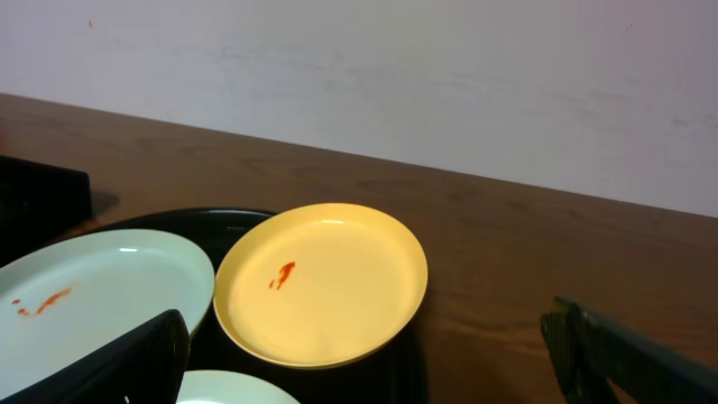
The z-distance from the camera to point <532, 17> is 0.49 m.
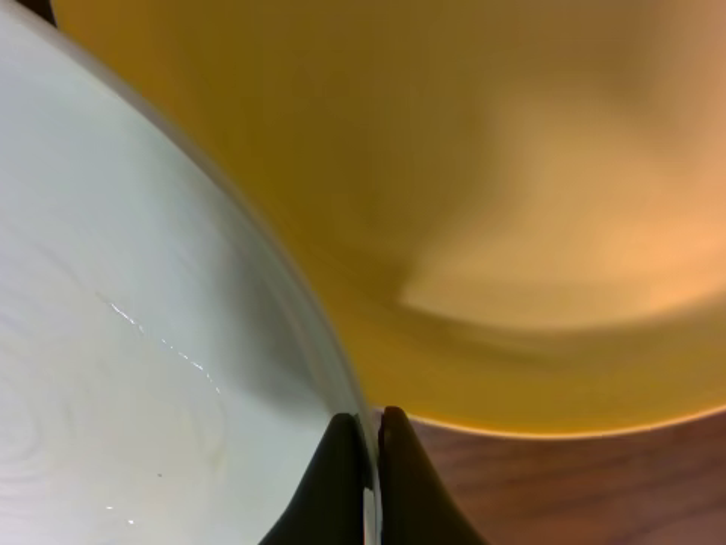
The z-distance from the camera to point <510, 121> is 0.11 m.
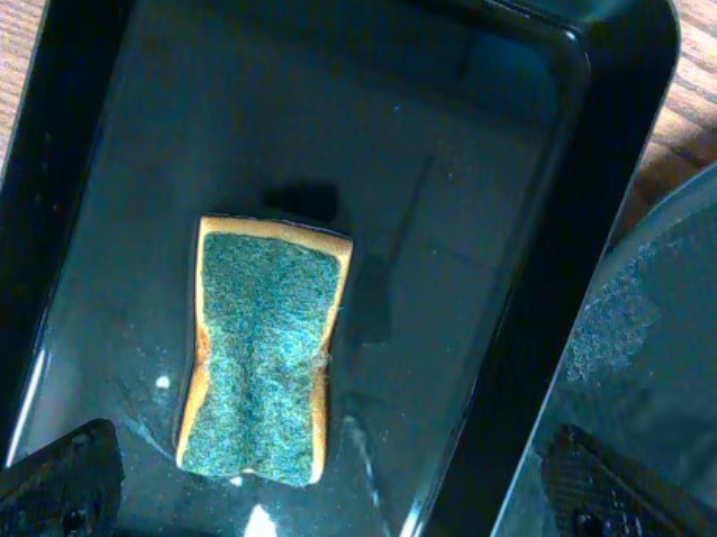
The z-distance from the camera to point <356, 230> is 0.20 m.
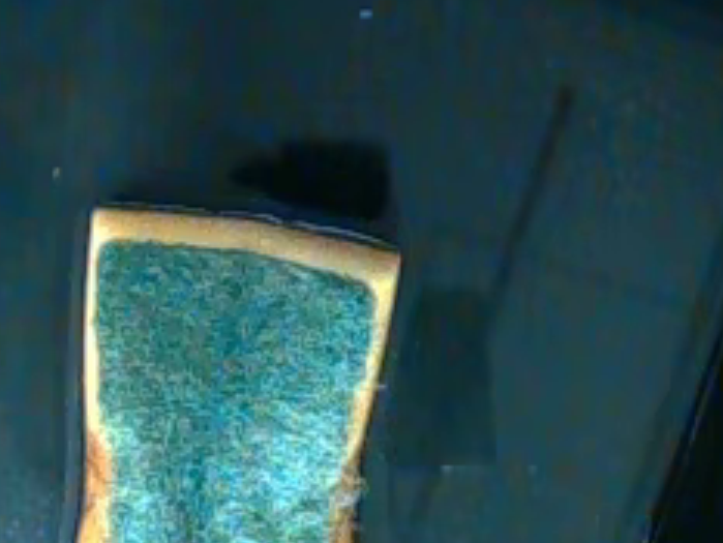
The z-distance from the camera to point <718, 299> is 0.20 m.
